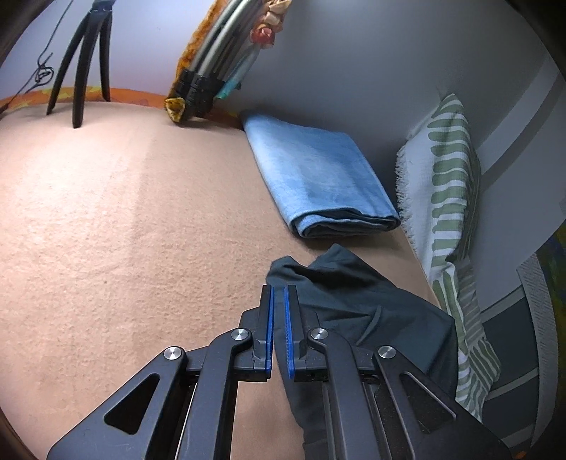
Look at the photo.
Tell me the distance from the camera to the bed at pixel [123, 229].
14cm
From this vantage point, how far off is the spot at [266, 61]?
30cm
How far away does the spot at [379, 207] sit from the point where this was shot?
34cm
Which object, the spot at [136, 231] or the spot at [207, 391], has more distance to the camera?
The spot at [136, 231]
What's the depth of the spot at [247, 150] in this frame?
31cm
